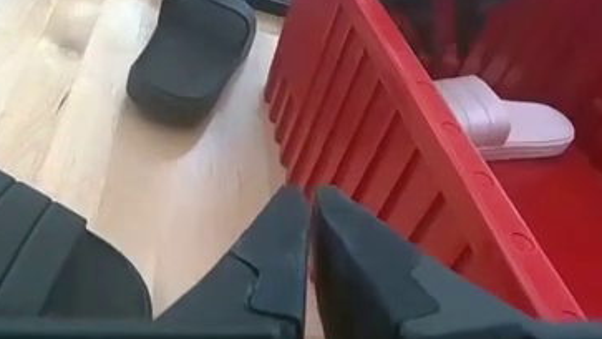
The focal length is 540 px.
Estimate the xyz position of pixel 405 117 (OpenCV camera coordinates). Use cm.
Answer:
(5.1, -2.7, 27.3)

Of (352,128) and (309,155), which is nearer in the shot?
(352,128)

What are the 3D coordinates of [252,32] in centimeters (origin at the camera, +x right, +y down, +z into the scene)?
(-5.4, -15.3, 59.2)

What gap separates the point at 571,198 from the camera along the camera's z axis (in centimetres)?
61.1

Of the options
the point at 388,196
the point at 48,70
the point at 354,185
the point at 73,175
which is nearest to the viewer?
the point at 388,196

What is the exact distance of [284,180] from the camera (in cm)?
49.4

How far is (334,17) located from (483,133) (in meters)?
0.246

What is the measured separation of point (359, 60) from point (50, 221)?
0.704 ft

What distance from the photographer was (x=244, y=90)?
57.4cm

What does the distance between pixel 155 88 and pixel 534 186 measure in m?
0.414

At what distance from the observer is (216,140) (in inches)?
19.68

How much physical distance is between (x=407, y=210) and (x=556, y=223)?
0.336 metres

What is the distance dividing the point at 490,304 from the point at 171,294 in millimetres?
327

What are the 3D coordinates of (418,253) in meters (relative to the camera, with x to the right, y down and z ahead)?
(0.016, 0.012, 0.078)

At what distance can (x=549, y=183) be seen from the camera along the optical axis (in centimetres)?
61.9

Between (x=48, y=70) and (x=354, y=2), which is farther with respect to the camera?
(x=48, y=70)

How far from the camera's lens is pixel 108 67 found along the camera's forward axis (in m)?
0.516

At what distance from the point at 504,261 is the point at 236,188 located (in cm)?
29.3

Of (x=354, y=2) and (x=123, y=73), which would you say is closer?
(x=354, y=2)

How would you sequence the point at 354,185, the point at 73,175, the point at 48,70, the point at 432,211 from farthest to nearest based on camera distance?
1. the point at 48,70
2. the point at 73,175
3. the point at 354,185
4. the point at 432,211

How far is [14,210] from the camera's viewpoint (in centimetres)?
28.8

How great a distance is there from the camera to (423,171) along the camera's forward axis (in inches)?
11.21

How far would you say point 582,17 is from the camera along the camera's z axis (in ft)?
2.116
